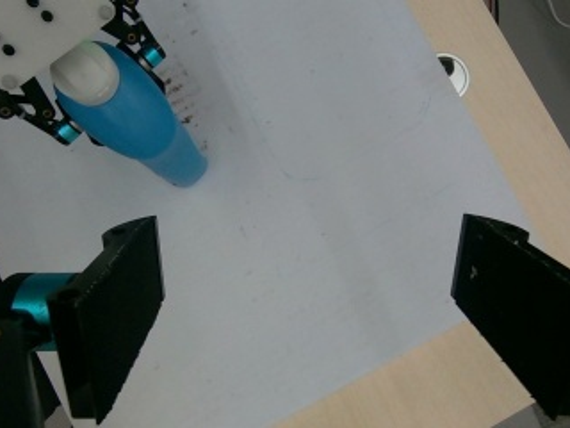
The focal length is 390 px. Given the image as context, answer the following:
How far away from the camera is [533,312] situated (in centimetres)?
7.7

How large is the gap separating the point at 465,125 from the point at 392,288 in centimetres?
18.5

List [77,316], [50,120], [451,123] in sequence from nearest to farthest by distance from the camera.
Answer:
[77,316]
[50,120]
[451,123]

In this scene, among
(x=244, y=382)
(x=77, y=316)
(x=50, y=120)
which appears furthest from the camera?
(x=244, y=382)

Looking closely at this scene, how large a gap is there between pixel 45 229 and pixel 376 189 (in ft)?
1.115

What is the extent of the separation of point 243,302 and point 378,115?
0.777ft

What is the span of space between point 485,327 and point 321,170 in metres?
0.315

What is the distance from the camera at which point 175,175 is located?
0.331m

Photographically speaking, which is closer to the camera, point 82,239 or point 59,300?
point 59,300

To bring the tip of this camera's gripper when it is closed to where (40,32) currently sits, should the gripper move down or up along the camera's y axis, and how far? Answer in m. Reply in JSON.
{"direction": "up", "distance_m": 0.086}

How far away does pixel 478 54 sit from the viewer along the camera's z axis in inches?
17.31

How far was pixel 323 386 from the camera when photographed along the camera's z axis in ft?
1.258

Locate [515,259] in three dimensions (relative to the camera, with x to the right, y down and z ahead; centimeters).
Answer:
(4.7, 0.9, 8.1)

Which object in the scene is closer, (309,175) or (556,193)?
(309,175)

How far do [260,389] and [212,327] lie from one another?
0.077m

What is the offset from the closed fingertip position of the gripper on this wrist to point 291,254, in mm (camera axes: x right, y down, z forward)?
(3, 34, 279)

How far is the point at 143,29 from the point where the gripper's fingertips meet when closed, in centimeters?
20.4

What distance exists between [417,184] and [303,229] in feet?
0.414

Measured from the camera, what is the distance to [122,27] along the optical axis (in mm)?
234

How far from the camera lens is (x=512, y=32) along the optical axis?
1.143 m

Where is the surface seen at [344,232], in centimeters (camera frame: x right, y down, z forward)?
(6.0, 1.9, 39.6)

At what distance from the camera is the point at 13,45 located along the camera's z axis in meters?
0.163

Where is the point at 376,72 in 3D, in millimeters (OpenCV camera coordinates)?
(96, -149, 410)

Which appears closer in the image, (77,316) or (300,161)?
(77,316)

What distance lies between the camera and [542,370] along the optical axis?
0.075 meters

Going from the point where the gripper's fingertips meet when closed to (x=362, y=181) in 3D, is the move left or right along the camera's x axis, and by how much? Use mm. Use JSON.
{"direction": "right", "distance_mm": 75}

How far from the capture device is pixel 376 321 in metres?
0.391
